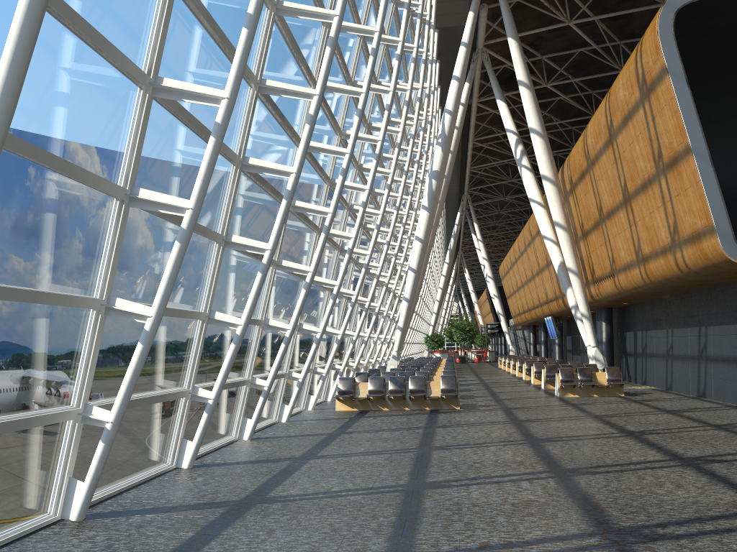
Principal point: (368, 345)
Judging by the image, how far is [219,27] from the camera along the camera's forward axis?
291 inches

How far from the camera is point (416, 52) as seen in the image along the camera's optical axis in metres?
16.7

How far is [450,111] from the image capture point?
873 inches

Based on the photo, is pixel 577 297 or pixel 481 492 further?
pixel 577 297

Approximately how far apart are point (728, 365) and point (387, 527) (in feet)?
44.7

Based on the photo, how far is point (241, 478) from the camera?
8245 millimetres

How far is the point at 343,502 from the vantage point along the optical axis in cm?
681

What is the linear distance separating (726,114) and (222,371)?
16249mm

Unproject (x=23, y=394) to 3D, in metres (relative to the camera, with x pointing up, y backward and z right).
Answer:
(-0.44, -5.54, -3.01)

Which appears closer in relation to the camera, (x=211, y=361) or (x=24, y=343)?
(x=24, y=343)

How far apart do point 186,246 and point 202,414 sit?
429 centimetres

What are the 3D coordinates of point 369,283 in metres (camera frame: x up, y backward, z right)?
(2.33, -24.12, 0.04)

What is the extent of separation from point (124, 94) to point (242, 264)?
14.2 feet

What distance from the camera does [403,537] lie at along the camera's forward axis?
553 cm

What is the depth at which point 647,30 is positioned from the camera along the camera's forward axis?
13.0 metres

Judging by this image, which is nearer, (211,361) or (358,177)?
(211,361)

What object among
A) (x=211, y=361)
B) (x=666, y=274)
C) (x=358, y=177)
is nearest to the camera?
(x=211, y=361)

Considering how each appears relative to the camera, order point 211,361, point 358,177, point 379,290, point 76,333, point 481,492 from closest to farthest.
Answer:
point 76,333
point 481,492
point 211,361
point 358,177
point 379,290

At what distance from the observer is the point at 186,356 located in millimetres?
8816

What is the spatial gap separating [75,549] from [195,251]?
4157 mm

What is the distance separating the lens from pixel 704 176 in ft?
39.8

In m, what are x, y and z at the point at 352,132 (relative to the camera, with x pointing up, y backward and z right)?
(3.83, -11.45, -0.29)

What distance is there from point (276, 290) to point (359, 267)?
856cm
